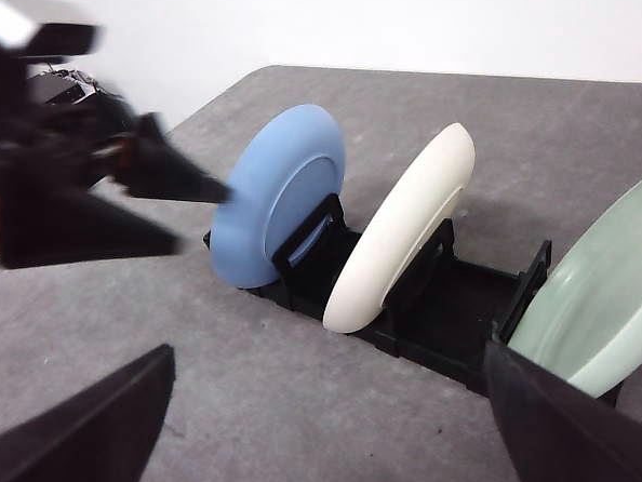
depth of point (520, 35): 68.9 centimeters
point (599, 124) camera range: 58.8 centimeters
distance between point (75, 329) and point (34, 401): 9.9 centimeters
